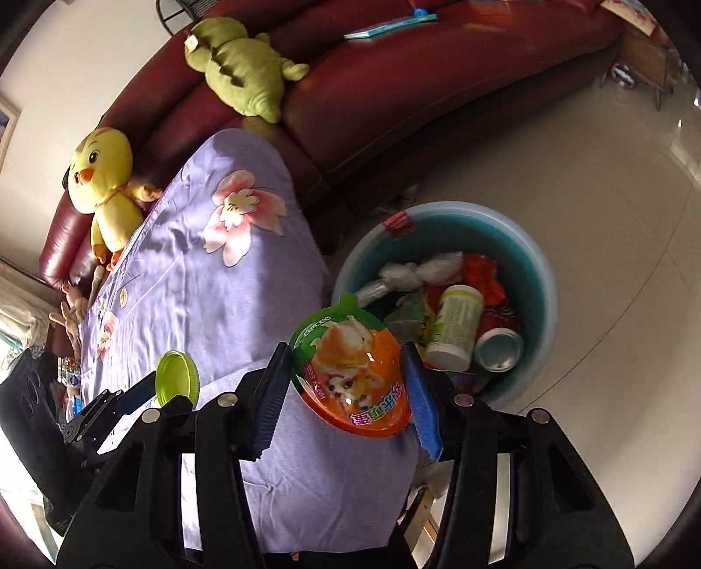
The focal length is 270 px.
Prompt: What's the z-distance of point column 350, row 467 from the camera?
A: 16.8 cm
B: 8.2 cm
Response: A

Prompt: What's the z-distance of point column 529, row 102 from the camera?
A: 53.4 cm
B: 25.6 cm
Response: A

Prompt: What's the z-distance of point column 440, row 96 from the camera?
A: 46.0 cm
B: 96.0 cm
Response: A

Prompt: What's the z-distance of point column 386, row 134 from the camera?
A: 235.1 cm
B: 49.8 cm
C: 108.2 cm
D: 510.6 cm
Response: B

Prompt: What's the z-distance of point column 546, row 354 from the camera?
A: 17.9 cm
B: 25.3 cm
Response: A

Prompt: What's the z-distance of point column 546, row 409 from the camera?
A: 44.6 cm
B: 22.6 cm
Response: A

